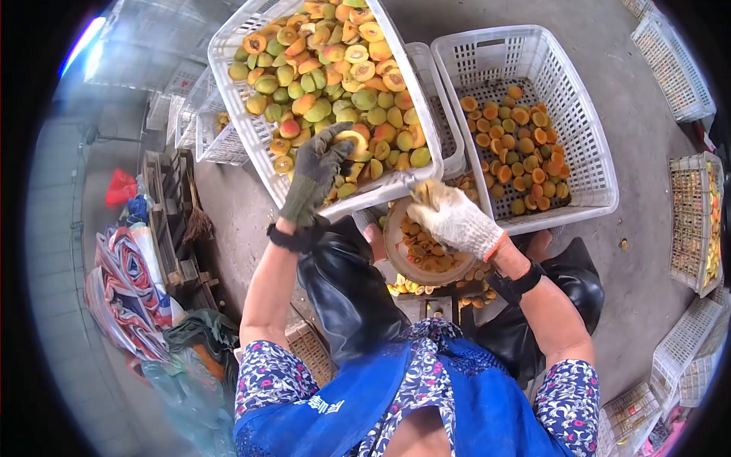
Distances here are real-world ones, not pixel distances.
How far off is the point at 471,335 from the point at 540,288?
0.219 m

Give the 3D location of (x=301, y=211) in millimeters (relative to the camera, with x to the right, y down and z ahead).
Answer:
(-111, -33, 307)

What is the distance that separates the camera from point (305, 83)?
1.322 feet

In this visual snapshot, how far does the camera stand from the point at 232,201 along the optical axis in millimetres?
1116

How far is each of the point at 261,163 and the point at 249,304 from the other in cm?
29.3

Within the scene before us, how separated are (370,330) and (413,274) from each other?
9.08 inches

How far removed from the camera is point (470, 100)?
0.635 m

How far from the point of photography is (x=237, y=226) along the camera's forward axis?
1.116 metres

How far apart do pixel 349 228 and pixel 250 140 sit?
0.328m

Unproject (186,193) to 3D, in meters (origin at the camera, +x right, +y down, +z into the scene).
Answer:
(-1.541, -0.338, 1.350)

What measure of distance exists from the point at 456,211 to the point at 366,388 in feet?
0.766

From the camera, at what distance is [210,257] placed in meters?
1.232

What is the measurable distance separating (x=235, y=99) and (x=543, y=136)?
2.734ft

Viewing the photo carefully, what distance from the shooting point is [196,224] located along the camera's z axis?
1187mm

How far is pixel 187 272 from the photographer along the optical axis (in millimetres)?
1127

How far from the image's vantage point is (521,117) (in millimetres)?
577

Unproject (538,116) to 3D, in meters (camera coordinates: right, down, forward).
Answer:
(0.488, -0.374, 0.542)

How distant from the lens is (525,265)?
0.253 m
